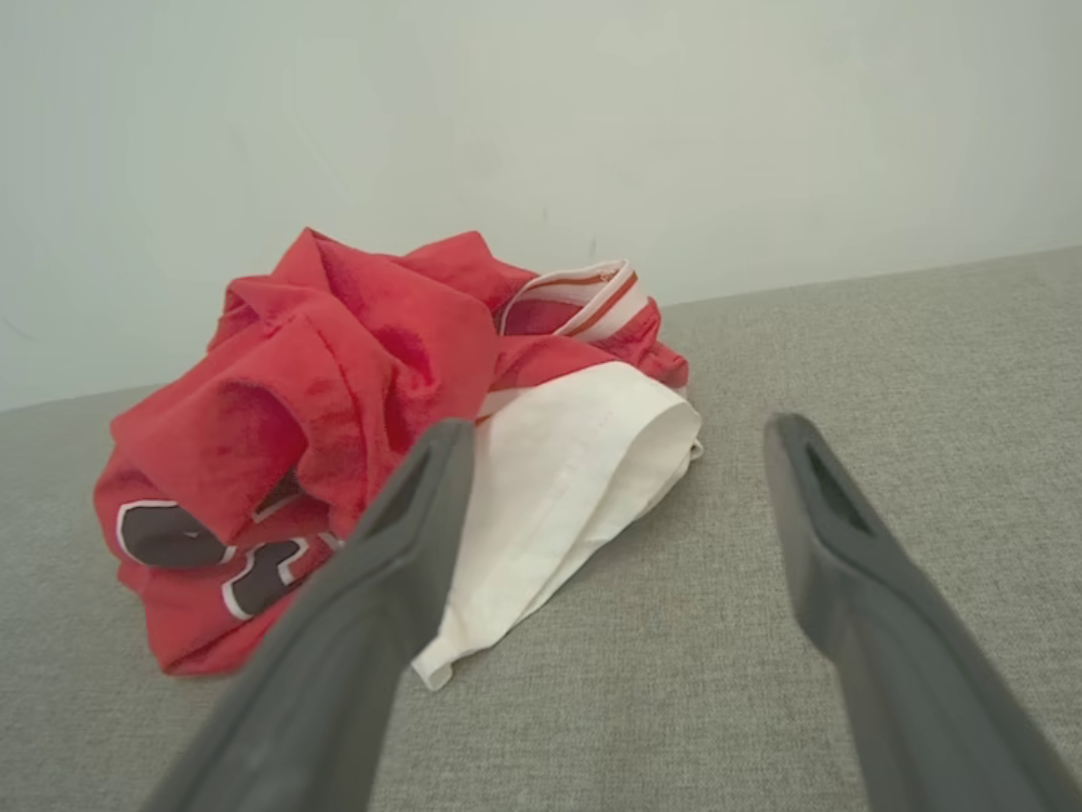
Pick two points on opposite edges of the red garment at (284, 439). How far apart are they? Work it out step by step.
True size ≈ 17.5 cm
Opposite edges: (112, 549), (540, 278)
Size in pixels = √((540 - 112)² + (549 - 278)²) = 507 px
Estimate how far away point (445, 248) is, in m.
0.284
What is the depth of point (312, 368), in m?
0.188
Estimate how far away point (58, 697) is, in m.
0.245
